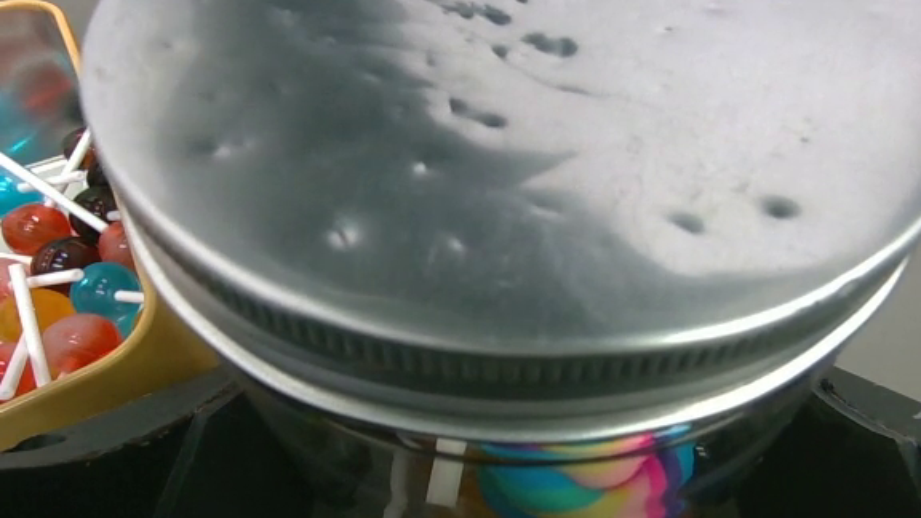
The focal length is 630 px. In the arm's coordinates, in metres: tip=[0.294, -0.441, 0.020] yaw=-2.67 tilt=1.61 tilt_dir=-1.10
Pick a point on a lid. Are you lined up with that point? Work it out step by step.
Lid: at (552, 149)
Spot straight below the gripper: (523, 327)
Offset right in the image ≈ 0.003 m
Offset up in the image ≈ -0.045 m (measured in the arm's xy plane; from this camera angle, the point appears above the landing spot)
Image right, in the arm's axes = (cos(yaw), sin(yaw)) = (cos(-2.67), sin(-2.67)) = (-0.891, -0.454)
Image up, in the arm's axes = (-sin(yaw), cos(yaw)) = (0.454, -0.891)
Move = offset right × image right + offset up × image up = 0.003 × (-0.891, -0.454) + (-0.045) × (0.454, -0.891) = (-0.023, 0.039) m
Goal = tip + move = (0.294, -0.441) + (-0.023, 0.039) = (0.271, -0.402) m
Distance to move = √((-0.023)² + 0.039²) = 0.045 m
Lined up (within 0.02 m)? 0.045 ≥ 0.02, so no
